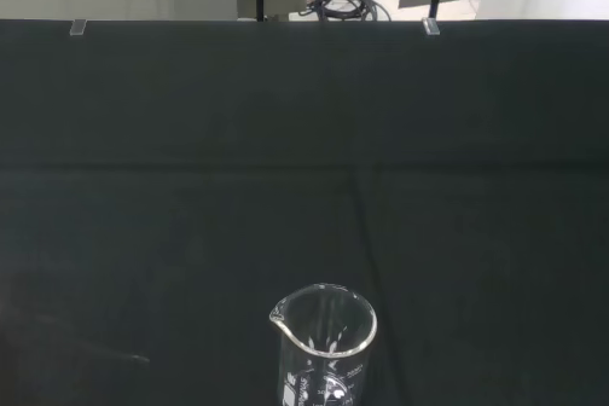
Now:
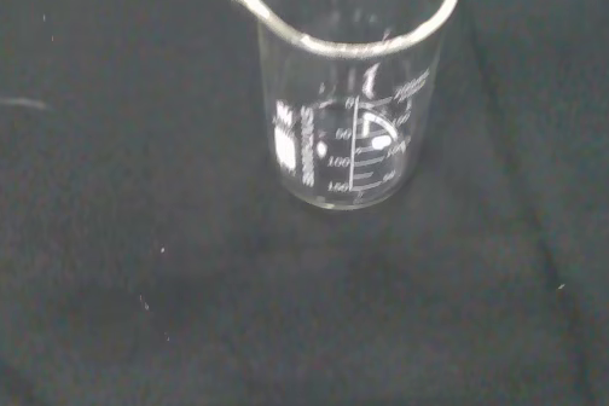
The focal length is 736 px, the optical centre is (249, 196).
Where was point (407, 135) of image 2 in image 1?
[353, 395]
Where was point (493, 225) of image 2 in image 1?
out of view
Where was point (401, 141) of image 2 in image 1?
[350, 397]
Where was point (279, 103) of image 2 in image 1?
[289, 373]
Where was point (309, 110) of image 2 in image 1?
[304, 378]
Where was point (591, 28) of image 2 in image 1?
[456, 338]
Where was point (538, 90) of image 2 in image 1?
[425, 372]
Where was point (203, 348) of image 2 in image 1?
out of view
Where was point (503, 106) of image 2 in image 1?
[406, 380]
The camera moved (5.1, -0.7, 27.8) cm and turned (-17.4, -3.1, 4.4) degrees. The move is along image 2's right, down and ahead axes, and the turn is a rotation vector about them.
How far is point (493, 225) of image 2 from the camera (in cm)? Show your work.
Match in image 1: out of view, so can't triangulate
Estimated depth ≈ 30.2 cm
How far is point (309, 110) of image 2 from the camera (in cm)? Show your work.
Match in image 1: (304, 378)
Lens distortion: small
With the camera's turn undone = (304, 378) rotated by (17.4, 3.1, -4.4) degrees = (348, 145)
Parallax in x = 348 - 309 = 39 px
Pixels from centre = 348 - 249 = 99 px
Depth = (focal length × move right - pixels from centre × move ahead) / parallax = (736 × 5.1 - 99 × 27.8) / 39 = (3753.6 - 2752.2) / 39 = 1001.4 / 39 = 25.7 cm
